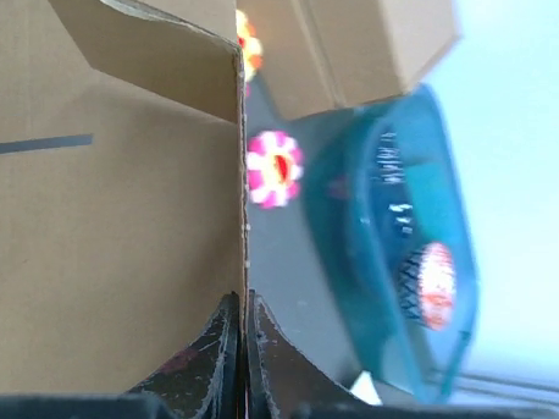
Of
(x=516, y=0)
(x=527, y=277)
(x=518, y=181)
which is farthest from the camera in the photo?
(x=527, y=277)

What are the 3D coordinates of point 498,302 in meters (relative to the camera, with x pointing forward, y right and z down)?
(0.701, 0.318, 0.135)

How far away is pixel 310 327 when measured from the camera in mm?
499

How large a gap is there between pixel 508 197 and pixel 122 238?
21.68 inches

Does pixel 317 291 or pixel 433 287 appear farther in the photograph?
pixel 433 287

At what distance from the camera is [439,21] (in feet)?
1.576

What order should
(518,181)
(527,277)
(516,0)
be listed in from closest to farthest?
(516,0) → (518,181) → (527,277)

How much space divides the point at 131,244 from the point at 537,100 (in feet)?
1.670

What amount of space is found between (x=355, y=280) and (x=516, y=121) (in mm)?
267

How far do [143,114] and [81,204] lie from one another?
1.83 inches

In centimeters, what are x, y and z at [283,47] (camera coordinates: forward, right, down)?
(42.7, 0.3, -14.1)

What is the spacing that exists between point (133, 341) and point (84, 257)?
41mm

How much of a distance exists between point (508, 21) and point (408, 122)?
14.6 cm

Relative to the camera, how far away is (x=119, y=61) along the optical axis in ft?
0.615

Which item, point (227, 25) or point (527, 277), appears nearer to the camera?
point (227, 25)

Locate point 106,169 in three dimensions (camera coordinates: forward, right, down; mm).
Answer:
(201, -73, -17)

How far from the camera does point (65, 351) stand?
184 mm

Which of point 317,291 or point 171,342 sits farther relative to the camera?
point 317,291

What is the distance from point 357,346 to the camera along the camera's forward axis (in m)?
0.561

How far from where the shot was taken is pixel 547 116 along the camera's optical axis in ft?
1.789

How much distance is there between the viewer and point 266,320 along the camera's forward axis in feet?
0.382

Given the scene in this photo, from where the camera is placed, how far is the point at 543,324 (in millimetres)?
682

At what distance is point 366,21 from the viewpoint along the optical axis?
1.285ft
